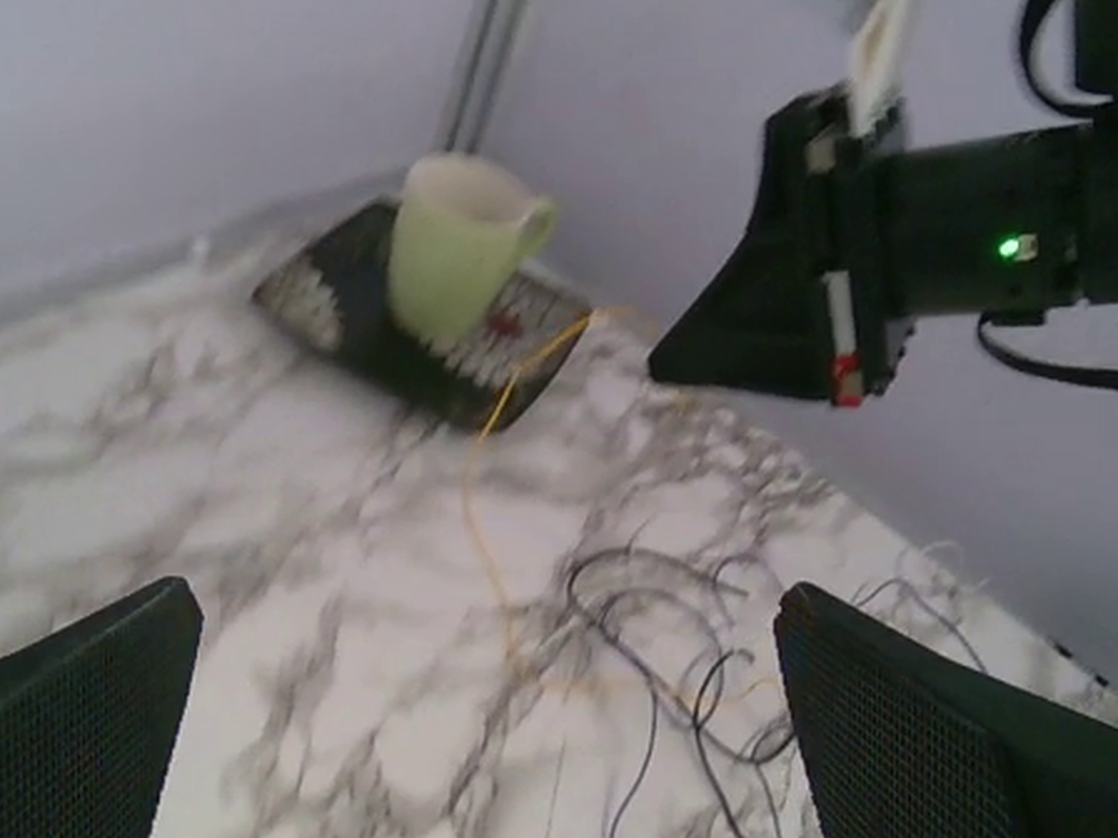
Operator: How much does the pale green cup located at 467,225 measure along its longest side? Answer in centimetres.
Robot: ~12.4 cm
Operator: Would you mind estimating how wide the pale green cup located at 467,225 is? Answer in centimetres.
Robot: ~8.3 cm
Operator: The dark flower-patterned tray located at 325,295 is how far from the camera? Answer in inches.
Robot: ~26.7 in
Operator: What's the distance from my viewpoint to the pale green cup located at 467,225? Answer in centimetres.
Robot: ~60.2 cm
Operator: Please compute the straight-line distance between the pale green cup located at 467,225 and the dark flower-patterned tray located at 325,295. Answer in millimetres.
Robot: ~129 mm
